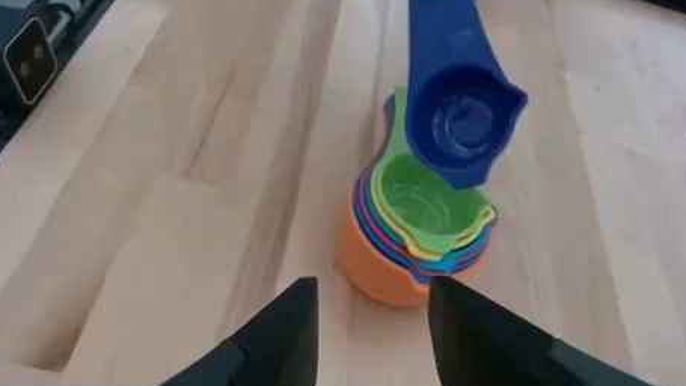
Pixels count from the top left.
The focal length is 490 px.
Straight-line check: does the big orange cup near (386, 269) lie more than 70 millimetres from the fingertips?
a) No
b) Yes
b)
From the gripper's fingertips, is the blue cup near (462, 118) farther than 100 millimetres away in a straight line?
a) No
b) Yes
b)
